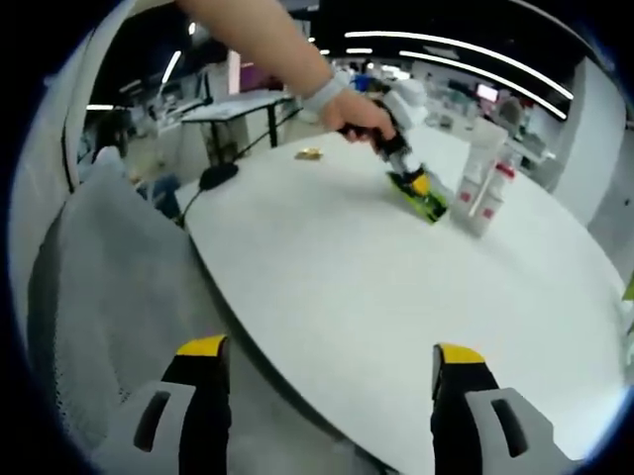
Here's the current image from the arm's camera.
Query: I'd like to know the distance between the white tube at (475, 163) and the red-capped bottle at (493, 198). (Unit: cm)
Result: 6.5 centimeters
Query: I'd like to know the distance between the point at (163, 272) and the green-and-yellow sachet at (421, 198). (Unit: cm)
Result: 40.3 centimeters
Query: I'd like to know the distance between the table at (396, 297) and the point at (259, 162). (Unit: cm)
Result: 42.9 centimeters
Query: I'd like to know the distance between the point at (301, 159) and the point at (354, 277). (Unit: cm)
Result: 34.4 centimeters
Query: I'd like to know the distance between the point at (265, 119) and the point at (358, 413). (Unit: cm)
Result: 214.1 centimeters
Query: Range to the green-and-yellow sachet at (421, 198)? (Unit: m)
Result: 0.336 meters
